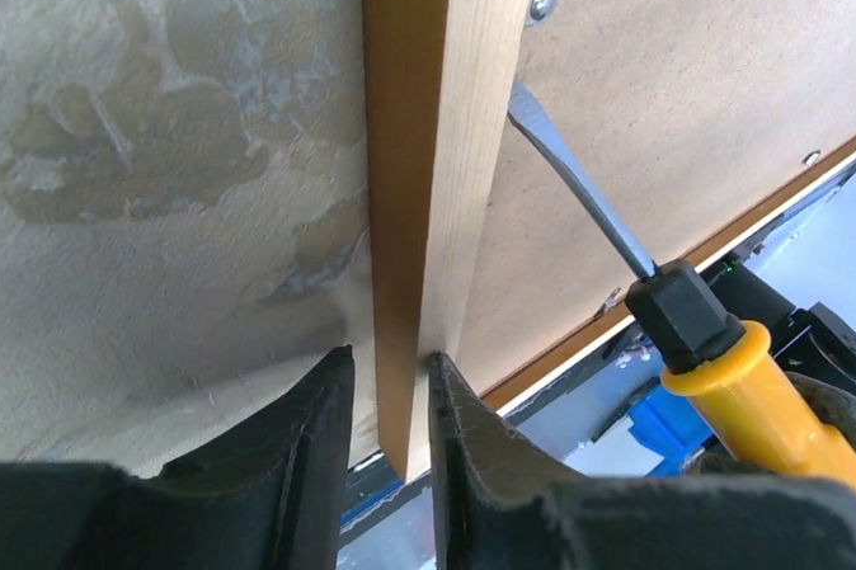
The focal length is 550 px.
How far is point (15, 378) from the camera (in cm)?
9.1
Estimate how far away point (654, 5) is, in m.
0.11
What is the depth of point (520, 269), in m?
0.18
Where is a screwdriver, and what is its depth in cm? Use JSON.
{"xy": [723, 372], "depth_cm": 9.4}
